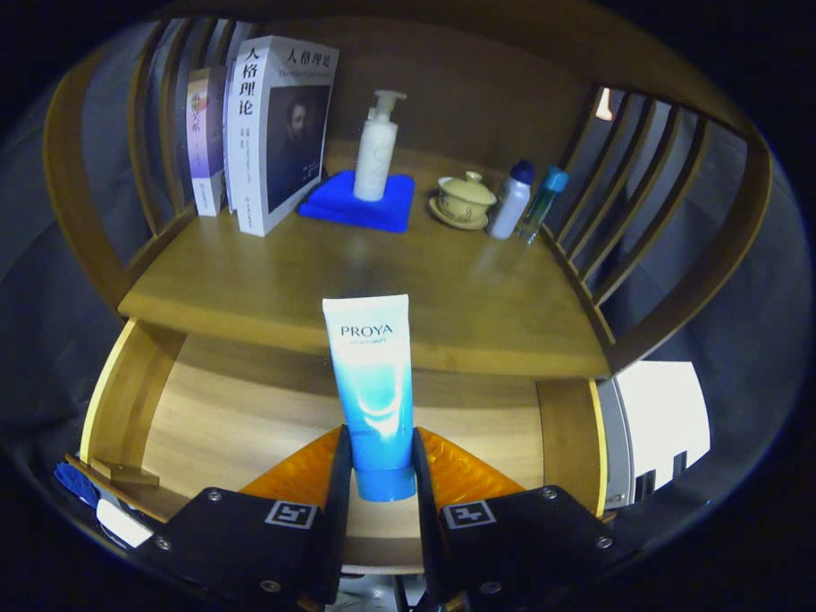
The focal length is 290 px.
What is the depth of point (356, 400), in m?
0.12
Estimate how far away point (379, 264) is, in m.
0.31
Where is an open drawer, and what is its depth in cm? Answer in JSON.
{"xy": [221, 412], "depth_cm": 27.2}
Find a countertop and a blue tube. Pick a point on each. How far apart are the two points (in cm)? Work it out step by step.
Countertop: pixel (301, 278), depth ≈ 27.4 cm
Blue tube: pixel (373, 395), depth ≈ 11.9 cm
Gap in the image plane ≈ 10.5 cm
Depth gap = 27.4 − 11.9 = 15.5 cm
Total distance = √(gap in the image plane² + depth gap²) = √(10.5² + 15.5²) = 18.7 cm
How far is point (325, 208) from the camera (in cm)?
33.8
